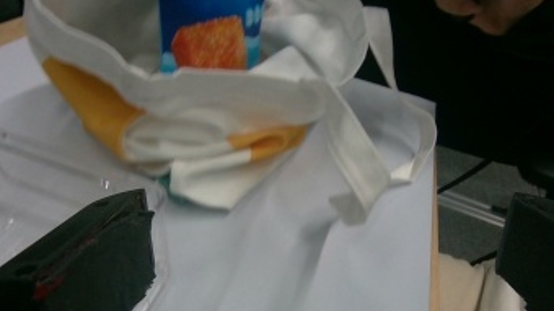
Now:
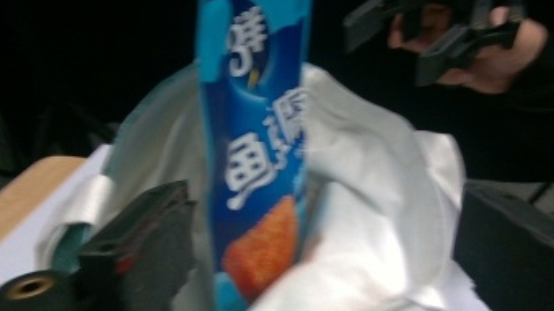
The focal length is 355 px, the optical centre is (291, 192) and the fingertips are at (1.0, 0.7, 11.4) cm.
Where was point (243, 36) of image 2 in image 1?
out of view
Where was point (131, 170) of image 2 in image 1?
out of view
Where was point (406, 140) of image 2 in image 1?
[356, 19]
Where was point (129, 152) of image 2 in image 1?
out of view
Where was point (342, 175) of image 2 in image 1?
[299, 41]
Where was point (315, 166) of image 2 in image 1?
[277, 31]
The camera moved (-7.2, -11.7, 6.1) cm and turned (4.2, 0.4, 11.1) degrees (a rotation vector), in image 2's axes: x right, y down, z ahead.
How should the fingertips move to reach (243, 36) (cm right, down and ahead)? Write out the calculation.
Match in image 1: out of view, so can't triangulate
Estimated depth ≈ 17.8 cm
Right of the camera = (x − centre x) × depth / focal length = (243 − 291) × 17.8 / 355 = -2.4 cm
Down from the camera = (y − centre y) × depth / focal length = (36 − 192) × 17.8 / 355 = -7.8 cm
From the fingertips = (right, down, depth) − fingertips = (-2.4, -7.8, 17.8) − (1.0, 0.7, 11.4) = (-3.4, -8.5, 6.4) cm
Between the fingers? no
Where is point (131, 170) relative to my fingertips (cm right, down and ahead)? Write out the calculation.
Match in image 1: out of view, so can't triangulate
Estimated depth ≈ 21.5 cm
Right of the camera = (x − centre x) × depth / focal length = (131 − 291) × 21.5 / 355 = -9.7 cm
Down from the camera = (y − centre y) × depth / focal length = (170 − 192) × 21.5 / 355 = -1.3 cm
From the fingertips = (right, down, depth) − fingertips = (-9.7, -1.3, 21.5) − (1.0, 0.7, 11.4) = (-10.7, -2.0, 10.1) cm
Between the fingers? no
